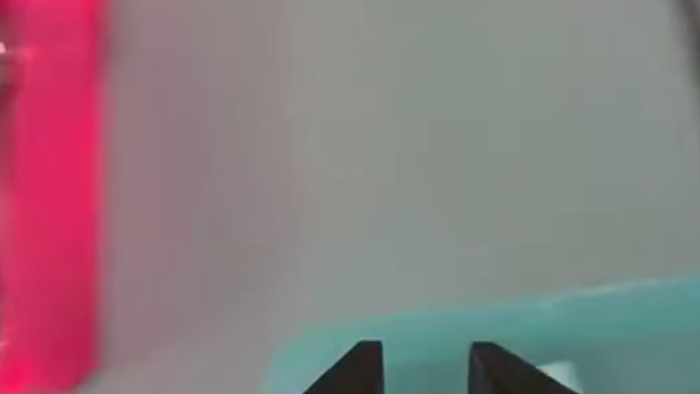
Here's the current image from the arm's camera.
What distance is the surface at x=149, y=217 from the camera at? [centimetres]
Roughly 30.2 cm
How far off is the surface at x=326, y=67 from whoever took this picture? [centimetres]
Roughly 30.7 cm
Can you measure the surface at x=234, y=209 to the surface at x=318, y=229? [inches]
Roughly 1.7 in
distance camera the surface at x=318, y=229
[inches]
Roughly 11.0 in
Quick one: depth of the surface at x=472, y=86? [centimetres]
Roughly 28.6 cm
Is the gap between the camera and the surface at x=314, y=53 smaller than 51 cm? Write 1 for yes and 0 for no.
1
